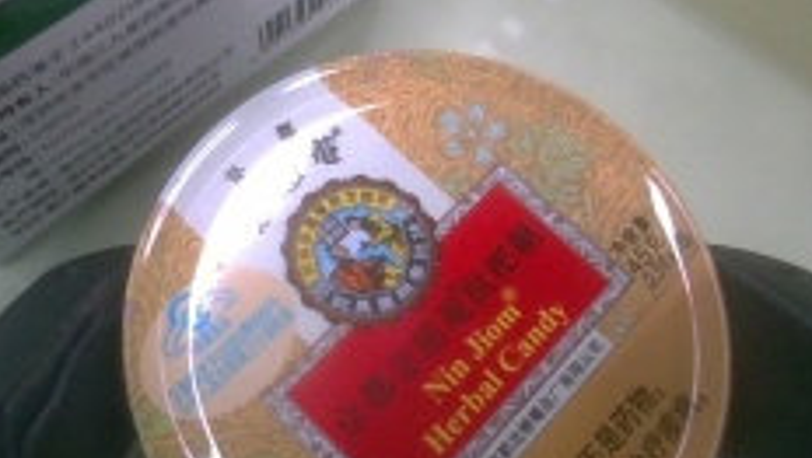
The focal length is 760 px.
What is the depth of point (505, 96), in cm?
8.1
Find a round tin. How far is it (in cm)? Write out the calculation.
Position in the image: (428, 347)
Edge pixels: (127, 351), (726, 351)
Apparent size = 726 - 127 = 599 px
Actual size ≈ 5.9 cm
Depth = focal length * actual size / apparent size = 760 * 5.9 / 599 = 7.5 cm
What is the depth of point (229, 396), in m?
0.072
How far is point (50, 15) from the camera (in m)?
0.076
